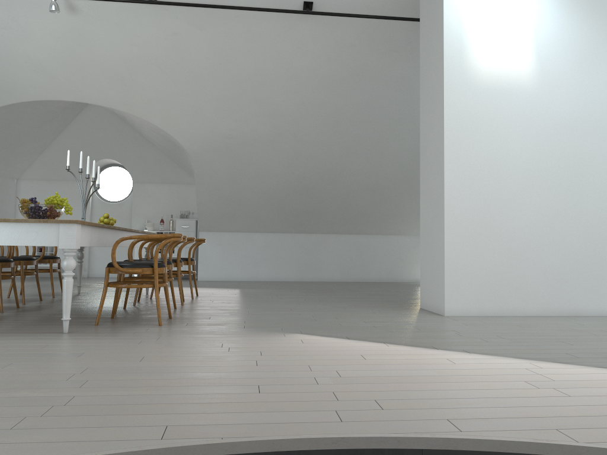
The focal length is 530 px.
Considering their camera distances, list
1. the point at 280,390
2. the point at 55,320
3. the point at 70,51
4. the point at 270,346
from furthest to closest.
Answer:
the point at 70,51
the point at 55,320
the point at 270,346
the point at 280,390

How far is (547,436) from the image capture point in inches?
69.5

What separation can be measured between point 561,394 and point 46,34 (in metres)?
6.84

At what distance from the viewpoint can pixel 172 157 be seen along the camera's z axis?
9804 mm

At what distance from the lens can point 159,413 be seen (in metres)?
1.96

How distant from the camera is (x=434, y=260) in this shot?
17.4 ft

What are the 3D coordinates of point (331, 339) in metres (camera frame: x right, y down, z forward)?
(0.19, 0.88, 3.62)

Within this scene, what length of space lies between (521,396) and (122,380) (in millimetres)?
1777

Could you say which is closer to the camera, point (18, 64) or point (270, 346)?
point (270, 346)

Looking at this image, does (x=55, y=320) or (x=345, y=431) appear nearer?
(x=345, y=431)

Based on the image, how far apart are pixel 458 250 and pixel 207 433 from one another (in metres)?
3.79

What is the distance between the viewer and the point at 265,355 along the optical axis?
303 cm

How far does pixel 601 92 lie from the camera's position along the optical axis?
534 cm

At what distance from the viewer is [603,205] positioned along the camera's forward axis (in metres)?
5.26

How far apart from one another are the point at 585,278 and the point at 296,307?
9.52ft

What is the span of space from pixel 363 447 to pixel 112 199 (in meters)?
45.5

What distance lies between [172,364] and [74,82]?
18.5 ft

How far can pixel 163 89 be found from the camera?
734 cm

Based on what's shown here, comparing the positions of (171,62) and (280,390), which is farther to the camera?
(171,62)

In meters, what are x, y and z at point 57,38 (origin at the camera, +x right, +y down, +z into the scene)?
(-3.12, -2.20, 6.66)

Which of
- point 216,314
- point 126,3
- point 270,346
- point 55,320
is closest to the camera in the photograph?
point 270,346

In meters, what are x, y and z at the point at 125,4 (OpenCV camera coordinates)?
(-2.16, -2.52, 6.37)

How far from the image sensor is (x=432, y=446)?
1.74 meters
